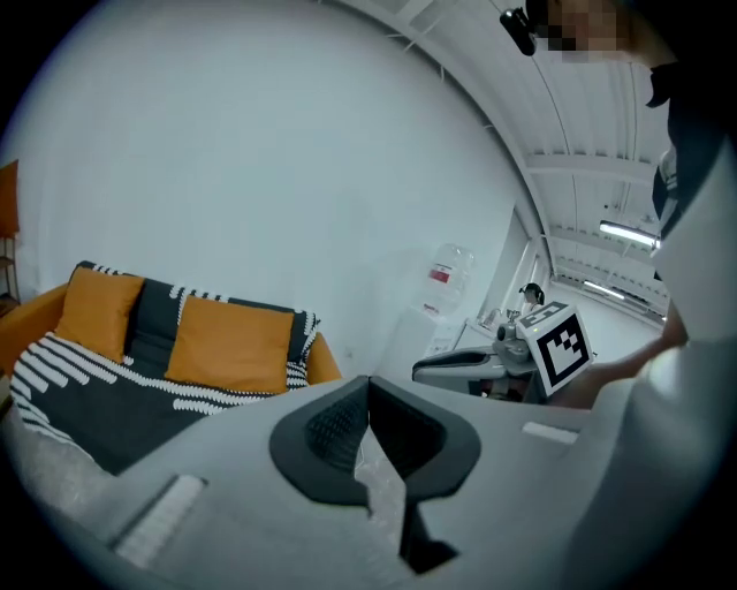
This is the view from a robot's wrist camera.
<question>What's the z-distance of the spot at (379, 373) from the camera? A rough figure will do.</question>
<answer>136 cm</answer>
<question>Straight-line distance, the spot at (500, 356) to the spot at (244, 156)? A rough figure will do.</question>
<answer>118 cm</answer>
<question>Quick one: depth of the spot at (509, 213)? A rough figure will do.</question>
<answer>176 cm</answer>
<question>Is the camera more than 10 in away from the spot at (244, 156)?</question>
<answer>yes</answer>
